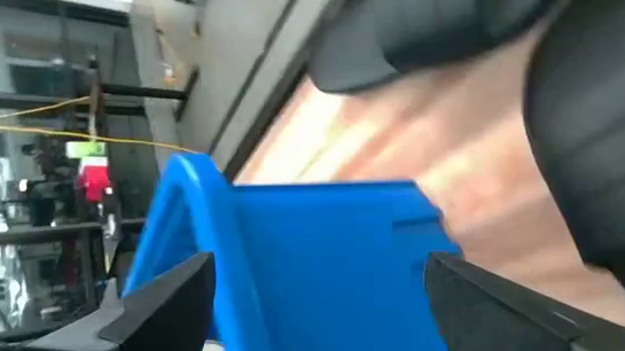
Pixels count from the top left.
The TCP must translate sideways to align with the black slide at column 395, row 34, by 0.064 m right.
The along-axis distance from the fingertips to the black slide at column 395, row 34 works out to 0.189 m.
The approach-axis offset between the TCP and the bin at column 323, row 321 is 0.064 m.
In image space, the end effector points at the black slide at column 395, row 34 after moving up.
